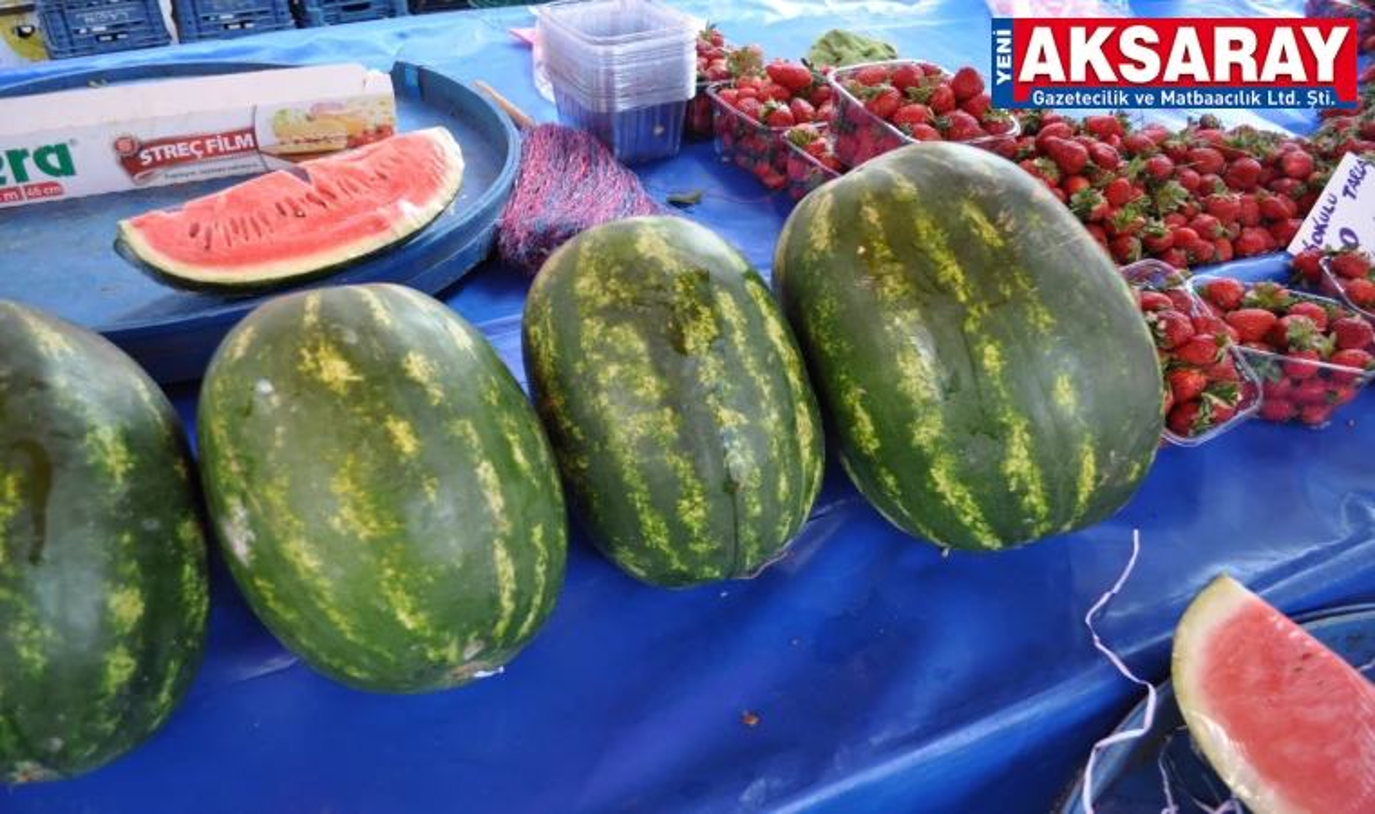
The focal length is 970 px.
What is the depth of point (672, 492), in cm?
59.8
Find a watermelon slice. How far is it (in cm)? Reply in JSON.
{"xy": [301, 217], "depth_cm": 89.5}
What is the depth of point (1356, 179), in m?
1.044
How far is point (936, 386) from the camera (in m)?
0.618
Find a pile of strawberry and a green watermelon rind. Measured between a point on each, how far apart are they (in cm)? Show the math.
Pile of strawberry: at (1175, 183), depth ≈ 110.6 cm
Green watermelon rind: at (310, 265), depth ≈ 83.4 cm
Gap across the image ≈ 89.2 cm
Depth gap = 110.6 - 83.4 = 27.2 cm
Distance = sqrt(gap across the image^2 + depth gap^2) = sqrt(89.2^2 + 27.2^2) = 93.3 cm
